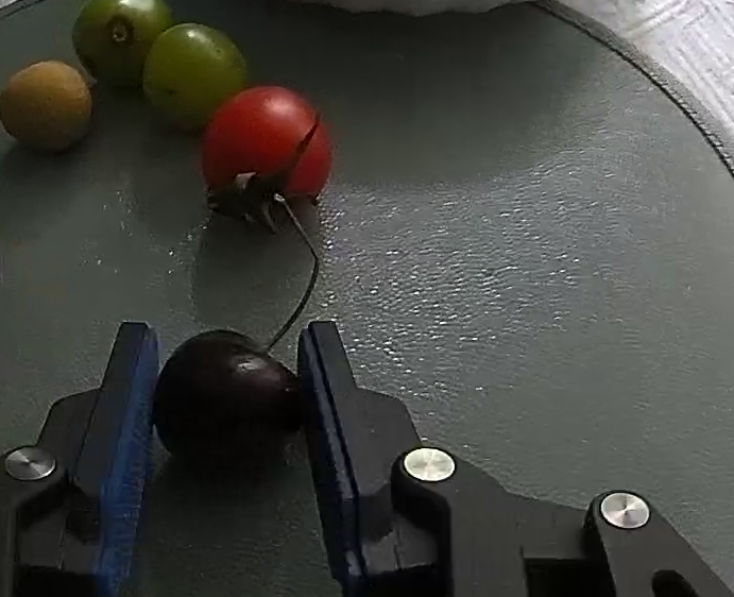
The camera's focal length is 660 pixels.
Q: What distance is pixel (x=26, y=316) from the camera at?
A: 14.1 centimeters or so.
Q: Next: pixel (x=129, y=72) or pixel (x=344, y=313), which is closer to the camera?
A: It's pixel (x=344, y=313).
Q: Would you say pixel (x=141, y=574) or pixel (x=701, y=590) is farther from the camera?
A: Pixel (x=141, y=574) is further.
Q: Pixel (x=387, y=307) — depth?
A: Roughly 14.4 centimeters from the viewpoint.
